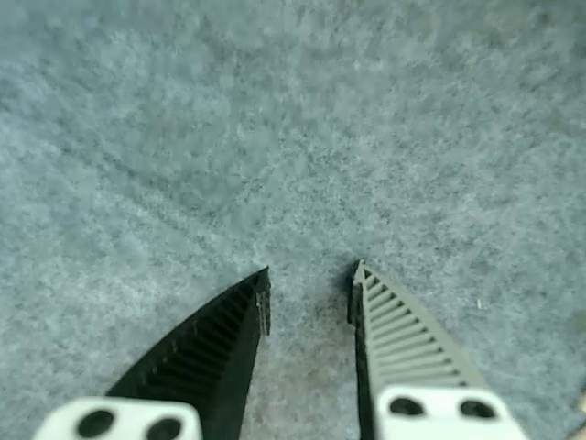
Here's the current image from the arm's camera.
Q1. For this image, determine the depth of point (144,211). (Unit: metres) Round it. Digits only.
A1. 0.12

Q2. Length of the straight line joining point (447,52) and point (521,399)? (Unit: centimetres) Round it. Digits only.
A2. 11

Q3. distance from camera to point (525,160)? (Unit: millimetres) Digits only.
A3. 122

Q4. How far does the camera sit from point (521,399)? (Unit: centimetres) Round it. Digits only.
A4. 13

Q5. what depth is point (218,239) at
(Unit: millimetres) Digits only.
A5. 121

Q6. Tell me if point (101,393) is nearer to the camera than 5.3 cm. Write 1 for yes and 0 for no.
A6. 0

